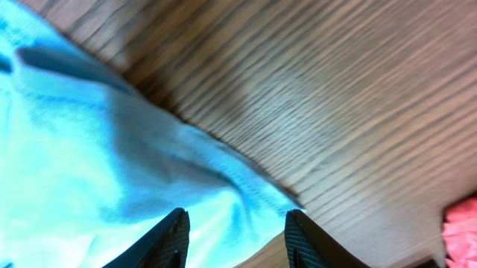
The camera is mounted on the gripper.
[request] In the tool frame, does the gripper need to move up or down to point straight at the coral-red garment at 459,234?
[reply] down
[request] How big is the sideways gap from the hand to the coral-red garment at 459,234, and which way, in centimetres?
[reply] 19.4 centimetres right
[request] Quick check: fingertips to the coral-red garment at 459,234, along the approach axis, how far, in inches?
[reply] 3.3 inches
